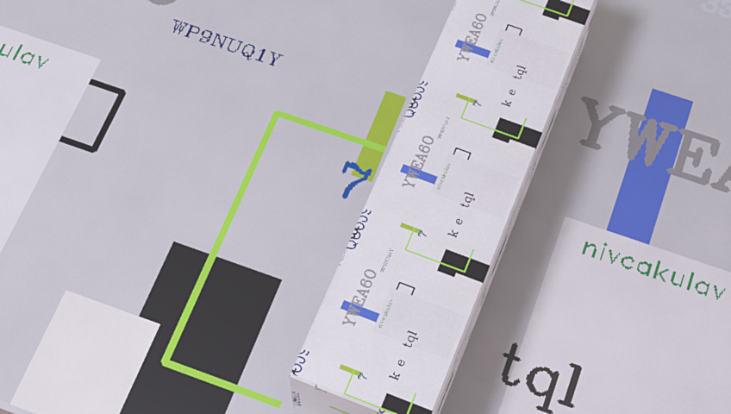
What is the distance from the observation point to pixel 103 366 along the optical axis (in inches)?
18.10

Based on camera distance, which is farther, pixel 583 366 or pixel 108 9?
pixel 108 9

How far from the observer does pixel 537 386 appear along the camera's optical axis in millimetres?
459

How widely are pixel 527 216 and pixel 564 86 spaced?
48 millimetres

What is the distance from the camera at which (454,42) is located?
1.526 ft

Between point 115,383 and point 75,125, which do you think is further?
point 75,125

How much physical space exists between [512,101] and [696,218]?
0.084 m

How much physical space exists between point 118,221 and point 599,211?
0.169m

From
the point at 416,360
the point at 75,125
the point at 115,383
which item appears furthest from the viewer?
the point at 75,125

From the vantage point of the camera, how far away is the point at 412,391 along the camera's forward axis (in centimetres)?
41.5

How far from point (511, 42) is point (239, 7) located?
0.112 m

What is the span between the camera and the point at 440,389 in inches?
16.35

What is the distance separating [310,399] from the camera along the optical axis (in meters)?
0.431

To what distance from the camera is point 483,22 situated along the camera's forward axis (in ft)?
1.537

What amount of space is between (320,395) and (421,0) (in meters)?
0.171

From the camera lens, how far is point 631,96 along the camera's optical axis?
0.505 m

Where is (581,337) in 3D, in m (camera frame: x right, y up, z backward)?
(0.073, -0.044, -0.466)

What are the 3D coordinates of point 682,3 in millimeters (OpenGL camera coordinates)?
(120, 77, -521)

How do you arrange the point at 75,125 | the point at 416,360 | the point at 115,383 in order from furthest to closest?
the point at 75,125 → the point at 115,383 → the point at 416,360

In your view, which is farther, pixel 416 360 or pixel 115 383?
pixel 115 383

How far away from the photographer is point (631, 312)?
470 millimetres

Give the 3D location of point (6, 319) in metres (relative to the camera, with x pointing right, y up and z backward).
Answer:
(-0.122, -0.038, -0.466)

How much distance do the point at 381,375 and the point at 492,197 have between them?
70 millimetres
